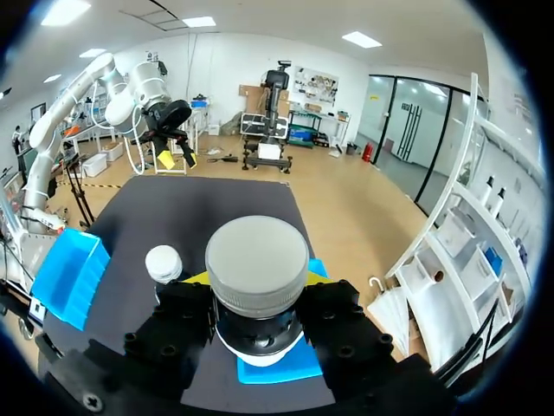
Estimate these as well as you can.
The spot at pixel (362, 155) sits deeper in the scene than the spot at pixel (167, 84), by 0.82m.
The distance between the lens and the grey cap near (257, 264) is 0.06m.
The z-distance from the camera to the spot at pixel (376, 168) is 3.48m.
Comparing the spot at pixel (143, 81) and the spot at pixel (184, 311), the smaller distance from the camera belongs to the spot at pixel (184, 311).
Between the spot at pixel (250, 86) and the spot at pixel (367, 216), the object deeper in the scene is the spot at pixel (250, 86).
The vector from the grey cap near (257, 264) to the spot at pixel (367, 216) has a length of 2.31m.
